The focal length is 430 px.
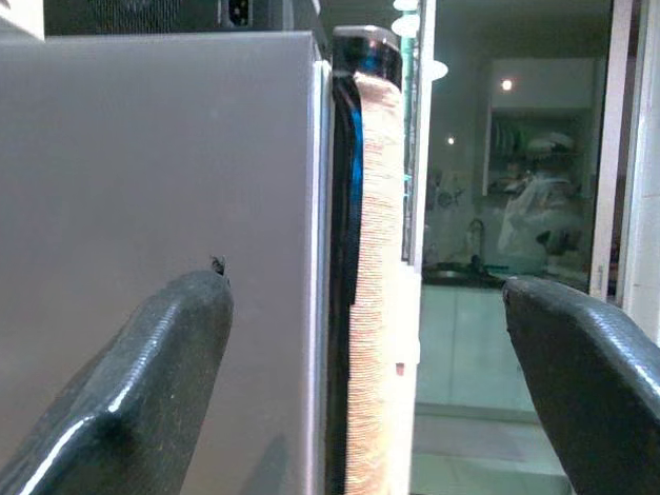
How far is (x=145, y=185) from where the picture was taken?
21.1cm

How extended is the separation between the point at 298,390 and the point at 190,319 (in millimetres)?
150

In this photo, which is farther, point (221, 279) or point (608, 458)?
point (221, 279)

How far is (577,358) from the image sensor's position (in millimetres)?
71

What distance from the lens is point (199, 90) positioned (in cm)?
20.7

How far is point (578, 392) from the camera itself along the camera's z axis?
7.1cm

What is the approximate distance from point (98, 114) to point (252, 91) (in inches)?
3.08

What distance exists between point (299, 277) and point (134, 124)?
0.366ft

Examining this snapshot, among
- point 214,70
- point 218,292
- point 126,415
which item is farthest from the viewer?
point 214,70

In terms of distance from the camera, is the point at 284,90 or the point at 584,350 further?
the point at 284,90

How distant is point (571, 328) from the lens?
0.242ft

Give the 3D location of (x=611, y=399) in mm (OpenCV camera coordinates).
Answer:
(43, 23, 64)

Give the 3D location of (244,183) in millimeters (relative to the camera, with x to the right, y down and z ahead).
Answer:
(-41, -31, 208)

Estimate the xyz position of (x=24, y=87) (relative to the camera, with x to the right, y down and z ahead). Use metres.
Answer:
(-0.153, -0.080, 0.214)

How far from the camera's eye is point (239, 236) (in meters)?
0.208

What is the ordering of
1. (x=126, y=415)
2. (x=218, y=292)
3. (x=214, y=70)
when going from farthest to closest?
(x=214, y=70), (x=218, y=292), (x=126, y=415)

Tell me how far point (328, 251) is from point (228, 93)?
9.4 centimetres

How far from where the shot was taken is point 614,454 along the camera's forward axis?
64mm

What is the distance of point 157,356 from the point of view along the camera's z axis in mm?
65

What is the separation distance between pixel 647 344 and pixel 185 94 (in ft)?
0.679

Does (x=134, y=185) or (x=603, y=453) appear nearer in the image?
(x=603, y=453)

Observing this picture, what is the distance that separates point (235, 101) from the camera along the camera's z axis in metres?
0.207
